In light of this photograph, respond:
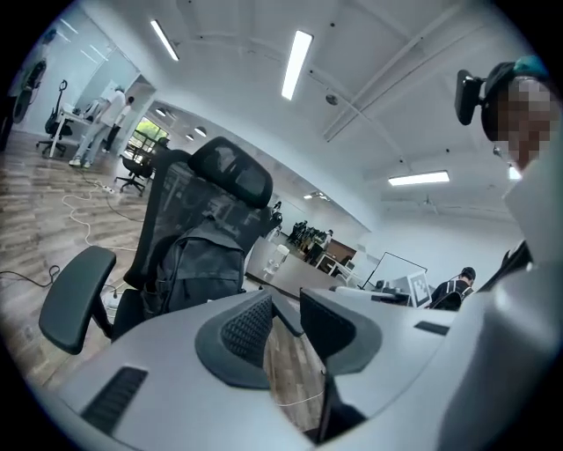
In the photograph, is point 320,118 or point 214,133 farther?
point 214,133

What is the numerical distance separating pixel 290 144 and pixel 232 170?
2795 millimetres

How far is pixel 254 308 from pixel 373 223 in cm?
426.0

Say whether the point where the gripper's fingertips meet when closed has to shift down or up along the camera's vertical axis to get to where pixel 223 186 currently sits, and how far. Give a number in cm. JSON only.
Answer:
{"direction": "up", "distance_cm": 20.4}

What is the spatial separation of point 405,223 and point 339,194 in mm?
1905

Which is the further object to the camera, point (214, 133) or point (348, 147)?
point (214, 133)

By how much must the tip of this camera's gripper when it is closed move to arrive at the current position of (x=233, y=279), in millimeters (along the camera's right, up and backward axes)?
(-168, -126, -287)

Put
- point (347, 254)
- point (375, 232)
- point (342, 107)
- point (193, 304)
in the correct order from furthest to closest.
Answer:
point (347, 254), point (375, 232), point (342, 107), point (193, 304)

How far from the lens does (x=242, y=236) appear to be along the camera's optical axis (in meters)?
0.586

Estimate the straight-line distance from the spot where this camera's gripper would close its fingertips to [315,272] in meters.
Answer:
1.103

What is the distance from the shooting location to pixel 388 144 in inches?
75.04

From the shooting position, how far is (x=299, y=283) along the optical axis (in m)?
0.765

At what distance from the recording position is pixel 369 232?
3.563 metres

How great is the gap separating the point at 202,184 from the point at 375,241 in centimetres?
403.7

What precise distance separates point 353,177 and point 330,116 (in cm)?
157.9

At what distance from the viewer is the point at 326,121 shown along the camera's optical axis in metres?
2.348

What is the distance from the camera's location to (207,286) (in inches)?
13.37

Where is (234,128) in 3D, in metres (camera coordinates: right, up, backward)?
(-1.093, 2.165, -2.512)

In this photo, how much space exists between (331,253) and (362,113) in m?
4.052

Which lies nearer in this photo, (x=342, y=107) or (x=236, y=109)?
(x=342, y=107)

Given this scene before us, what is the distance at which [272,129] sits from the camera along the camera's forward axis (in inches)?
102.81

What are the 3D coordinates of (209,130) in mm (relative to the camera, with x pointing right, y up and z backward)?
(-2363, 3020, -3451)

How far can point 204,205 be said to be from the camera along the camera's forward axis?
461mm

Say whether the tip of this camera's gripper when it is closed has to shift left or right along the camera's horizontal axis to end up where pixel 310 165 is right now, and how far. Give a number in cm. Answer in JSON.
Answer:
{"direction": "right", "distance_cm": 63.6}

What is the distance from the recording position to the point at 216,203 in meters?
0.492

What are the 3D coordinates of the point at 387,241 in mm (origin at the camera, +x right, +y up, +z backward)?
(2699, -453, -2910)

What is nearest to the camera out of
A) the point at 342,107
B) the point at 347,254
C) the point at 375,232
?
the point at 342,107
